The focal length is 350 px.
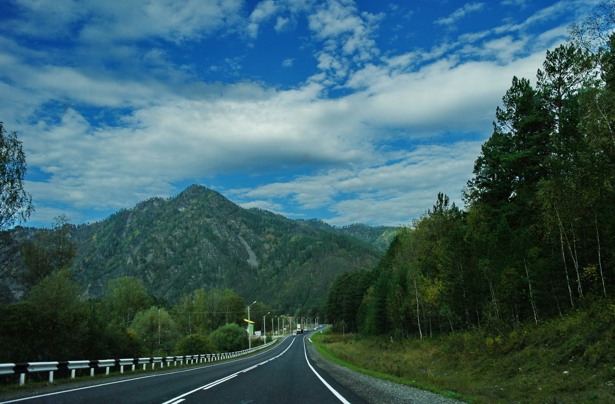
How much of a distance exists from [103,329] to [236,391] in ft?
88.8

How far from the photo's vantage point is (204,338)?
46.9m

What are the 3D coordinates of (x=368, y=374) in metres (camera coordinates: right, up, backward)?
(3.59, -10.22, -20.55)

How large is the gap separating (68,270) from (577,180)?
150 ft

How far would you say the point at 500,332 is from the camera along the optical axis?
25.2 metres

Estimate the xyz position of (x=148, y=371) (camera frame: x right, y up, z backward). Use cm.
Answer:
(-1050, -1123, -2298)

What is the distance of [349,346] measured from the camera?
2562 inches

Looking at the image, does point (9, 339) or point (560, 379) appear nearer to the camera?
point (560, 379)

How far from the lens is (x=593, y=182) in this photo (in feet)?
58.2

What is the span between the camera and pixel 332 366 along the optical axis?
87.6ft

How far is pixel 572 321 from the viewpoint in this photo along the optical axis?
59.2ft

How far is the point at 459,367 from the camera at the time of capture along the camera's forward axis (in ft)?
80.2

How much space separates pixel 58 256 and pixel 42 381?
34.2 m

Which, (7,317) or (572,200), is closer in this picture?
(572,200)

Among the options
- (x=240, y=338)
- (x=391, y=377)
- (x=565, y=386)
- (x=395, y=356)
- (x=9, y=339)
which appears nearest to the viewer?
(x=565, y=386)

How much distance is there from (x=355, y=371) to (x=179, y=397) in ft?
50.2

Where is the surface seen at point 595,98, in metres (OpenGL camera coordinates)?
(12.96, 4.69, -15.64)

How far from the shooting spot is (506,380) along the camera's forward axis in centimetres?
1694

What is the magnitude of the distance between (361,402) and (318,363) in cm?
2221

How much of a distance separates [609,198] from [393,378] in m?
14.8

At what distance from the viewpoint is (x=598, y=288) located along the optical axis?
2053 centimetres

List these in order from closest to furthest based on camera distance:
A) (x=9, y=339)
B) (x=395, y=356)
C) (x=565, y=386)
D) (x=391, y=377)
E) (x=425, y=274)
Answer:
(x=565, y=386)
(x=391, y=377)
(x=9, y=339)
(x=395, y=356)
(x=425, y=274)

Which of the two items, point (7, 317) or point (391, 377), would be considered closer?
point (391, 377)
